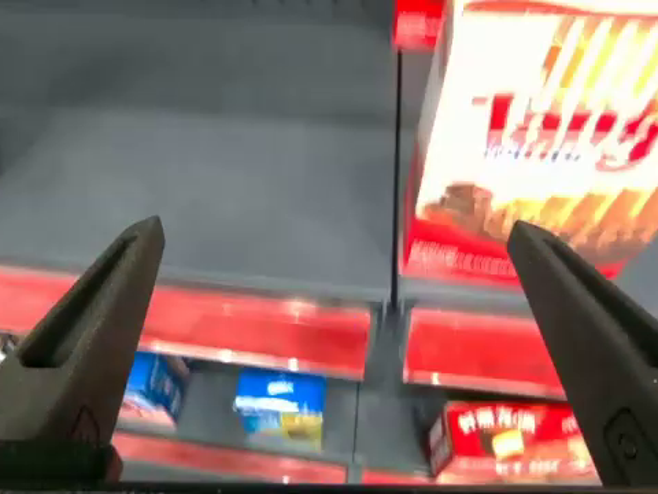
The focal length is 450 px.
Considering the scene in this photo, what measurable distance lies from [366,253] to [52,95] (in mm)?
279

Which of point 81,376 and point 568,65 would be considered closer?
point 81,376

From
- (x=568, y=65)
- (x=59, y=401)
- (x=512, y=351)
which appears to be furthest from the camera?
(x=512, y=351)

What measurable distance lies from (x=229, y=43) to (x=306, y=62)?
74mm

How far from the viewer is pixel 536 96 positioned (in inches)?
5.74

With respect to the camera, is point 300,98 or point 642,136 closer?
point 642,136

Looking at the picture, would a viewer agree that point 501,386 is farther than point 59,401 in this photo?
Yes

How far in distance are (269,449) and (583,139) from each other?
531mm

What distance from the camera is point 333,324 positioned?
232mm

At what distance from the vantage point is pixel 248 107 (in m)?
0.325

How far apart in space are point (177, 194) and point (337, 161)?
10.4cm

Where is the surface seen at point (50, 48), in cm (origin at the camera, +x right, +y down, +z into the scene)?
(-24.2, -17.2, 37.4)

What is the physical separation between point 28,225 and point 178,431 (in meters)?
0.407

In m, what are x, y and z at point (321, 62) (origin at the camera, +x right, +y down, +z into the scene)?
(-0.007, -0.148, 0.360)

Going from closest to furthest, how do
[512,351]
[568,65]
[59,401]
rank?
[59,401] < [568,65] < [512,351]

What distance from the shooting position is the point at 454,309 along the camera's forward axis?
231 millimetres

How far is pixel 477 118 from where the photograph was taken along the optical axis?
15.5cm

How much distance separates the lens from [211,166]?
29.0 centimetres

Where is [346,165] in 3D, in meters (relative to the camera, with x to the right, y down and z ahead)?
(0.010, -0.053, 0.291)

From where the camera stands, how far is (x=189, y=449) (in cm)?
57.3

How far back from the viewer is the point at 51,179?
283 millimetres

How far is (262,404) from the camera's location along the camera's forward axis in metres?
0.479

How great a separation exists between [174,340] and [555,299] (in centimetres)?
20.9
